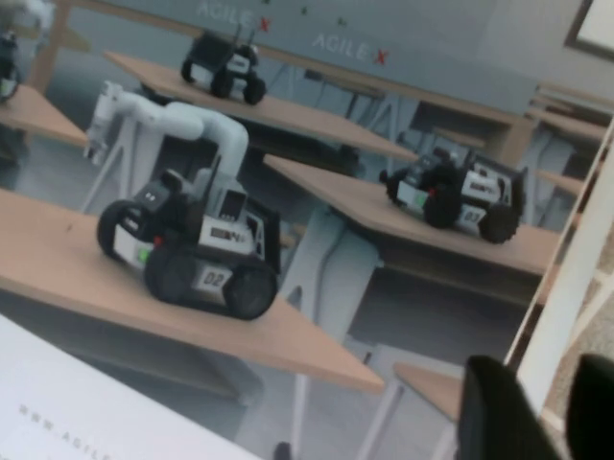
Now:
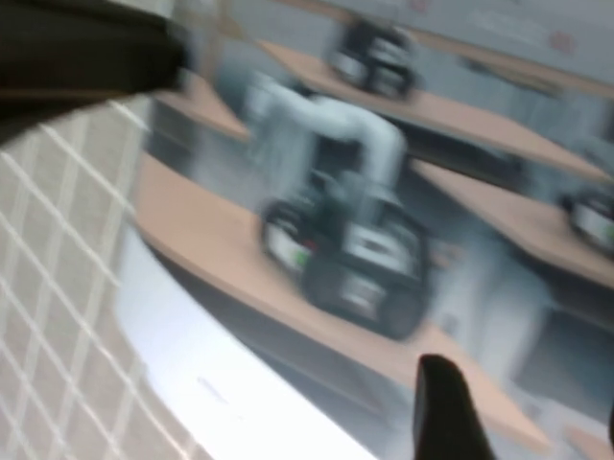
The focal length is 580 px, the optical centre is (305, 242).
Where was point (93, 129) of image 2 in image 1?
out of view
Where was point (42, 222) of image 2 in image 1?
out of view
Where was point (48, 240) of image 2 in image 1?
out of view
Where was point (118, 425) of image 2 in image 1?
out of view
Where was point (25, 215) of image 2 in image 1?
out of view
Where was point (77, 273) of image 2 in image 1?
out of view
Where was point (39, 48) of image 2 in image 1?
out of view
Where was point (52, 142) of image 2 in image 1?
out of view
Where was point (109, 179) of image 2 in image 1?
out of view
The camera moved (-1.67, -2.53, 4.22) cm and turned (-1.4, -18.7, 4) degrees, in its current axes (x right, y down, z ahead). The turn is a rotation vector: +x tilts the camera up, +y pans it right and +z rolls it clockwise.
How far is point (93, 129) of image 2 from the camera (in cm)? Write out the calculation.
Same point in image 1: out of view, so can't triangulate
Estimated depth ≈ 29.7 cm
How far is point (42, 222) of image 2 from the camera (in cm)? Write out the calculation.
Same point in image 1: out of view, so can't triangulate
Estimated depth ≈ 34.3 cm
